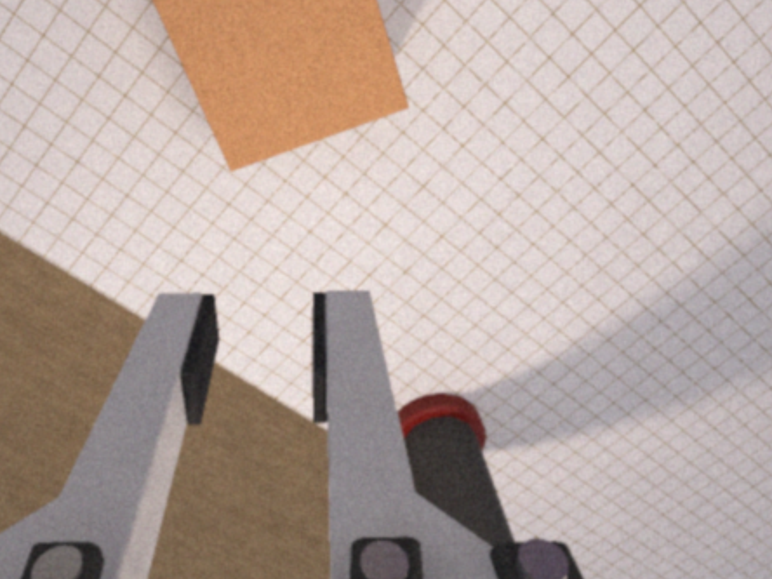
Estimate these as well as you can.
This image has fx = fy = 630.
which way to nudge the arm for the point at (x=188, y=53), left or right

left

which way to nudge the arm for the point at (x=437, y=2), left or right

right

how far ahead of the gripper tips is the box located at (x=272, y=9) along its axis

Around 26.0 cm forward.

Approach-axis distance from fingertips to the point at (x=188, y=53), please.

About 25.8 cm.

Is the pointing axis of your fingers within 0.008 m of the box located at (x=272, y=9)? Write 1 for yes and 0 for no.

0

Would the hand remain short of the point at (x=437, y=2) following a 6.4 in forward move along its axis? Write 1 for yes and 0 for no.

1

